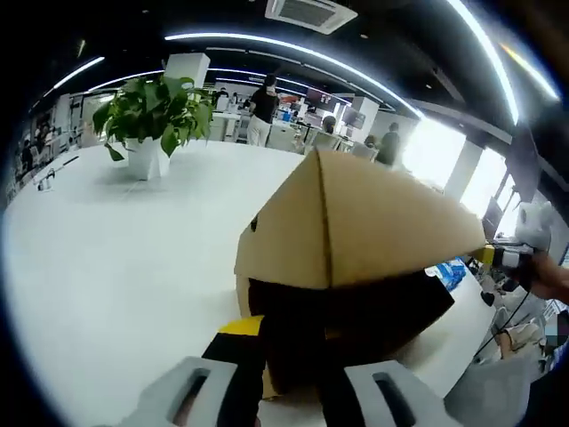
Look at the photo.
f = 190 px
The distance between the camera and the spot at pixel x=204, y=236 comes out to 0.30m.
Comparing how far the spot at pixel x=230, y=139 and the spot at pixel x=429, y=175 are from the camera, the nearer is the spot at pixel x=230, y=139.
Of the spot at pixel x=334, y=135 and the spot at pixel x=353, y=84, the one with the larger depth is the spot at pixel x=353, y=84.
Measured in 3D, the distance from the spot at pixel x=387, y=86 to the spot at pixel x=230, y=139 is 3.78m.
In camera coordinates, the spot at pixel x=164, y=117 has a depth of 0.30m.
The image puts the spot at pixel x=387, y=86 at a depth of 3.02m.
